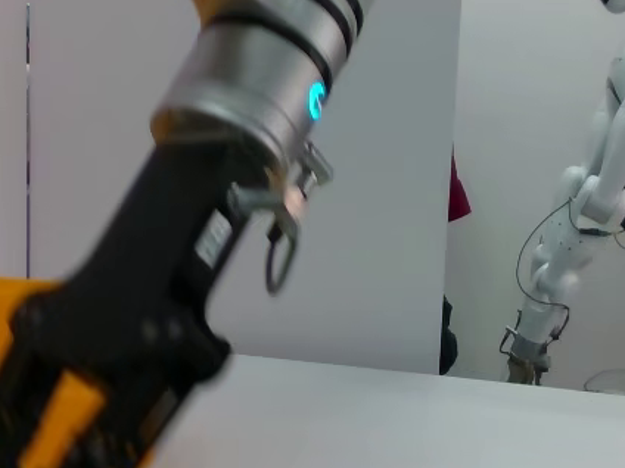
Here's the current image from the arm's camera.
Pixel <501, 58> further away than pixel <112, 121>? Yes.
Tell me if pixel <482, 399> is nearer to the camera than 70 inches. Yes.
Tell which is farther away: pixel <494, 39> or pixel <280, 318>. pixel <494, 39>
What's the camera's distance to pixel <552, 149> in inches? Just the number. 90.3
How far into the scene is pixel <364, 83>, counting from the camera in inches? Just the number. 31.6
What's the length of the vector from pixel <501, 58> to pixel <280, 318> in inches? Just the number. 63.0
